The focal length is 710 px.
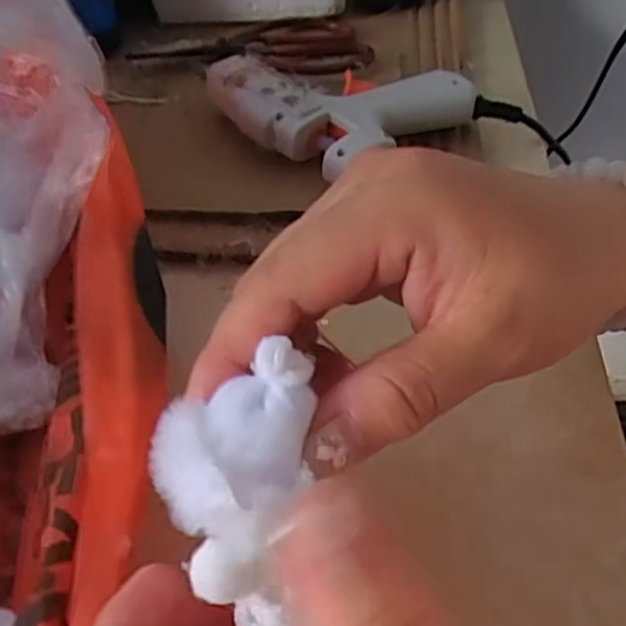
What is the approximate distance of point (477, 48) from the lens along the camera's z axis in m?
0.479

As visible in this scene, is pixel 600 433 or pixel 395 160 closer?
pixel 395 160

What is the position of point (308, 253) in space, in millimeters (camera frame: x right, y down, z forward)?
(-1, -14, 165)

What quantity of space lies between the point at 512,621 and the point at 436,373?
10.5 cm

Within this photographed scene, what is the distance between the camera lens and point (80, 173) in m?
0.253

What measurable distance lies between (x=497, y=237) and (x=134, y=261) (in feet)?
0.424

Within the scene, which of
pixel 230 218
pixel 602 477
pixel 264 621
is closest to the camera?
pixel 264 621

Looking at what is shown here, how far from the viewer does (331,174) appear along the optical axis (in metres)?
0.334

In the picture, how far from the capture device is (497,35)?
0.500 m

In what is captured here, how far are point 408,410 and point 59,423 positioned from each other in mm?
117

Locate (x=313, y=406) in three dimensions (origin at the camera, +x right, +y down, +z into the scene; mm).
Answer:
(0, 21, 159)

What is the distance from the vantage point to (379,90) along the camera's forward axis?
1.226 feet

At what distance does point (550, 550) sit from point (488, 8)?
0.426 metres

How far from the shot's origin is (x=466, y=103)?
38.4cm

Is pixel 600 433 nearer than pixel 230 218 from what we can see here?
Yes

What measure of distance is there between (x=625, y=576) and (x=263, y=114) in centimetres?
25.3

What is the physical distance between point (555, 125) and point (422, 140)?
1.088 feet

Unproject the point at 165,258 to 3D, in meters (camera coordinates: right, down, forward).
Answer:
(-0.068, -0.025, 0.331)

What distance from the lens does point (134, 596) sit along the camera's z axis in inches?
6.06

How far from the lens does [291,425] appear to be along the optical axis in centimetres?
15.5

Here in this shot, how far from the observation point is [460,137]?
0.388 m

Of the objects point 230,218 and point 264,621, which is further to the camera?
point 230,218

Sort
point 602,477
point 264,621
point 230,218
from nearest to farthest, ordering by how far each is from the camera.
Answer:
1. point 264,621
2. point 602,477
3. point 230,218
